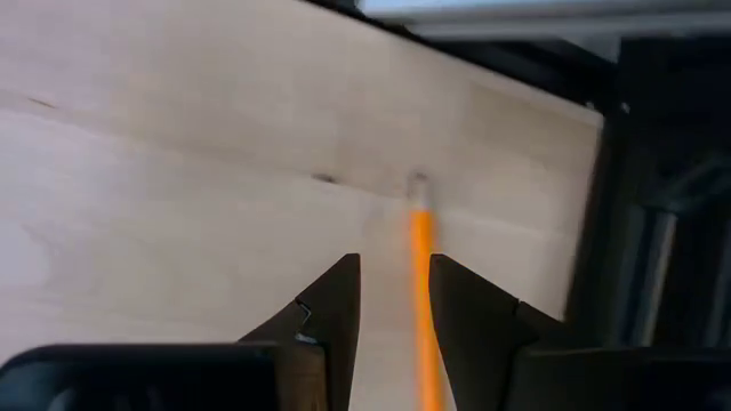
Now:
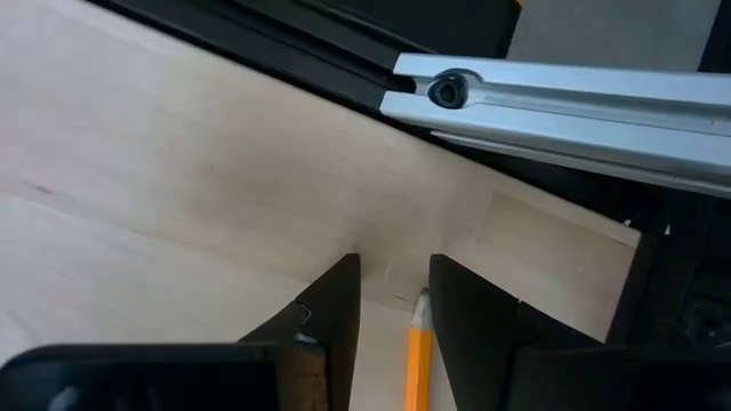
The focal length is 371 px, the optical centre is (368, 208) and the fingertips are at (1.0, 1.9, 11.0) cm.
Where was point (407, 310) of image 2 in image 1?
[401, 197]
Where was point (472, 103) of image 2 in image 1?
out of view
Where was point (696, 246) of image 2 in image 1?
[650, 121]
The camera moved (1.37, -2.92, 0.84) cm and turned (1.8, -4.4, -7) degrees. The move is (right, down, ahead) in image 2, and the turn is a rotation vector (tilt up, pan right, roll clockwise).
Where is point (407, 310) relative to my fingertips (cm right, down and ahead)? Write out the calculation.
Same point in image 1: (401, 197)
Lens distortion: small
With the camera's turn undone = (401, 197) rotated by (-1.8, 4.4, 7) degrees = (430, 214)
Parallax in y = 214 - 310 = -96 px
Pixels from centre = 214 - 208 = 6 px
Depth = (focal length * move down - pixels from centre * move ahead) / parallax = (371 * (-2.92) - 6 * 0.84) / (-96) = (-1083.32 - 5.04) / (-96) = -1088.36 / (-96) = 11.3 cm
Right of the camera = (x - centre x) * depth / focal length = (407 - 368) * 11.3 / 371 = 1.2 cm
Down from the camera = (y - centre y) * depth / focal length = (310 - 208) * 11.3 / 371 = 3.1 cm
Offset = (right, down, depth) - fingertips = (1.2, 3.1, 11.3) - (1.0, 1.9, 11.0) = (0.2, 1.2, 0.3) cm
Is that point where the fingertips would close? maybe
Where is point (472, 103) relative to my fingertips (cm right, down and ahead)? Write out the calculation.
Same point in image 1: out of view, so can't triangulate
Estimated depth: about 10.1 cm
Right of the camera = (x - centre x) * depth / focal length = (472 - 368) * 10.1 / 371 = 2.8 cm
Down from the camera = (y - centre y) * depth / focal length = (103 - 208) * 10.1 / 371 = -2.9 cm
Offset = (right, down, depth) - fingertips = (2.8, -2.9, 10.1) - (1.0, 1.9, 11.0) = (1.8, -4.8, -0.9) cm
Is that point where the fingertips would close? no
